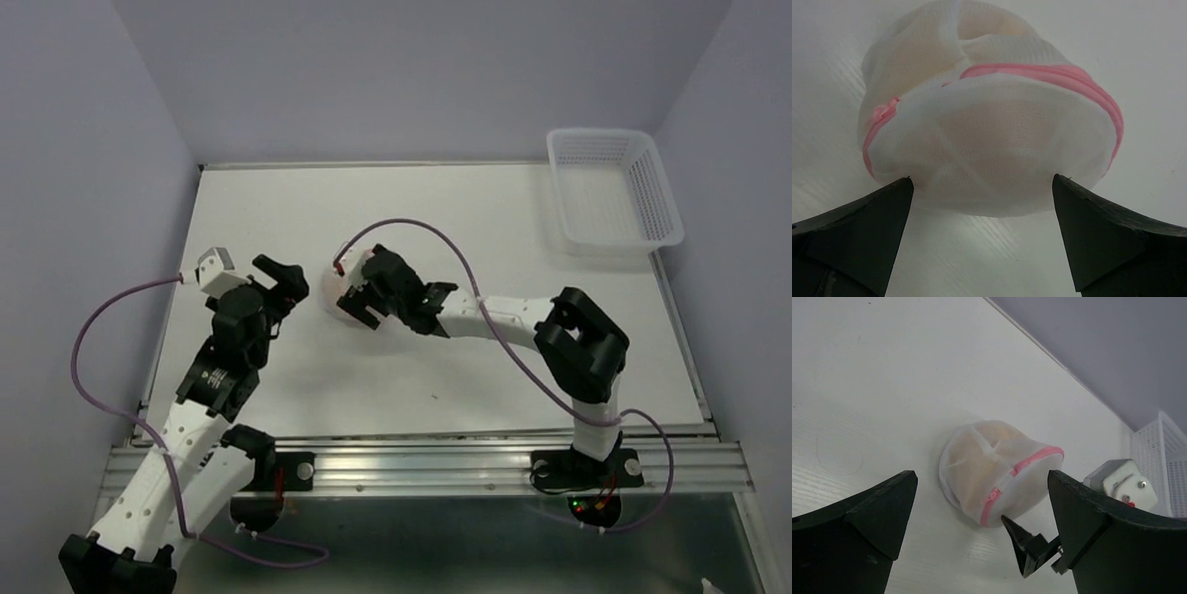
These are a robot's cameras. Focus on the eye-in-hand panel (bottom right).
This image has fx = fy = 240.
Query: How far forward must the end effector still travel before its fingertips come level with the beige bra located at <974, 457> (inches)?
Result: 4.6 in or so.
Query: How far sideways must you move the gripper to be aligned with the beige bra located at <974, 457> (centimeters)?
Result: Maybe 1.7 cm to the left.
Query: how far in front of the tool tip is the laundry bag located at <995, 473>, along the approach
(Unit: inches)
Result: Roughly 3.4 in ahead of the tips.
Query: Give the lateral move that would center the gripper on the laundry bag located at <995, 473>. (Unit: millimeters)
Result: Roughly 12 mm to the right.
